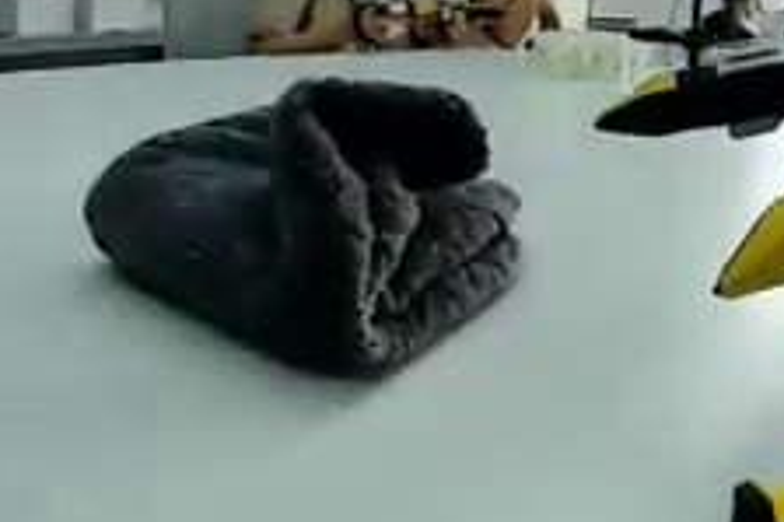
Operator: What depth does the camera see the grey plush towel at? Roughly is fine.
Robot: 281 mm
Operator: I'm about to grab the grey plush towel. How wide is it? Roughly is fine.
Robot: 159 mm
